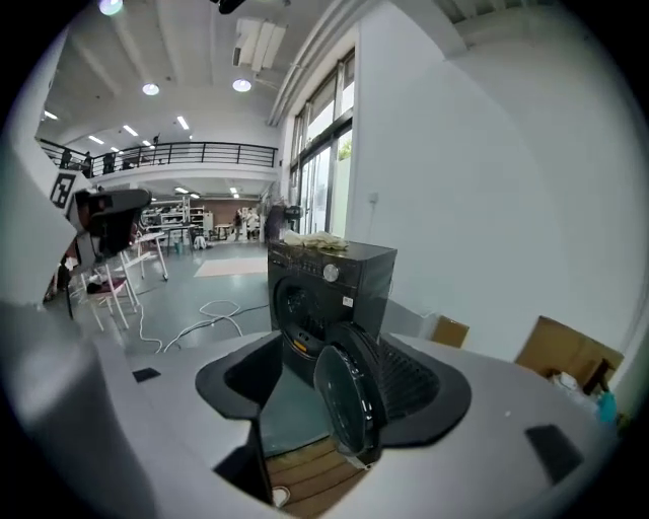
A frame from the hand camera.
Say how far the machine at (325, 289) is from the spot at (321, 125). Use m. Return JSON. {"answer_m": 3.73}
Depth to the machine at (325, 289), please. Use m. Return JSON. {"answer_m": 0.61}
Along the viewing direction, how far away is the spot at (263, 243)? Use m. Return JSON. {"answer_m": 5.79}
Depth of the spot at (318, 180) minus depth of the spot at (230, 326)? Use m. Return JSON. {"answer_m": 1.75}
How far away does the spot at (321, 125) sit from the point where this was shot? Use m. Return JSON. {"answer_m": 2.74}
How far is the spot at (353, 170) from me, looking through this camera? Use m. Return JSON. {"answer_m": 1.53}
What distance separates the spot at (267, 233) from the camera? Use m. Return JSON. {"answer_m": 4.81}
